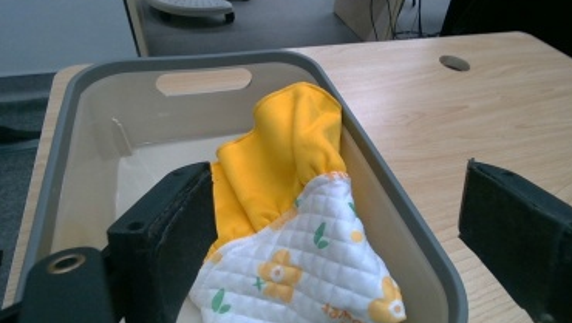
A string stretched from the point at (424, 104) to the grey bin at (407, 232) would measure 282 mm.
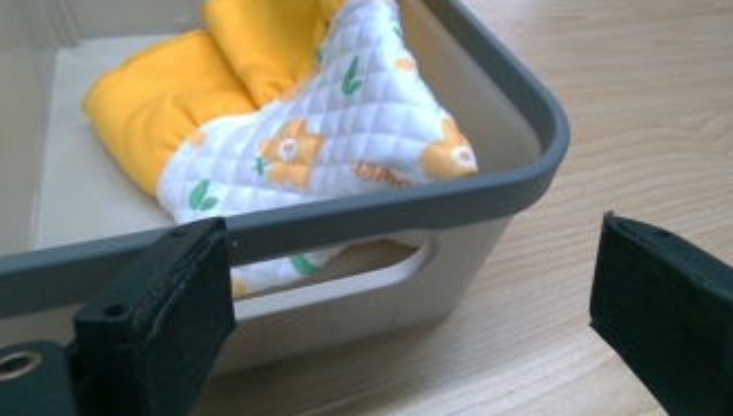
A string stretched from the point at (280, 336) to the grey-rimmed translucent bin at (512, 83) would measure 119 mm.
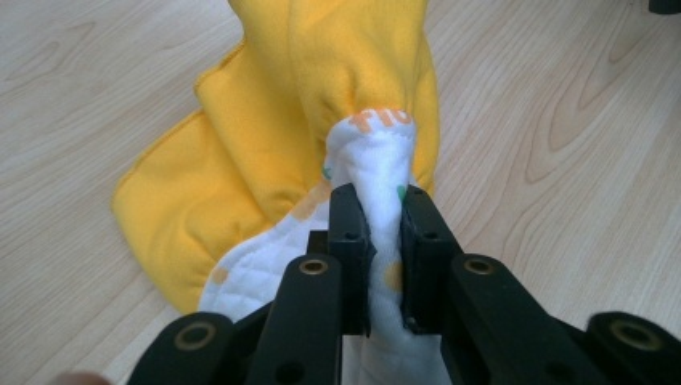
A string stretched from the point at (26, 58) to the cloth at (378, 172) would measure 249 mm.
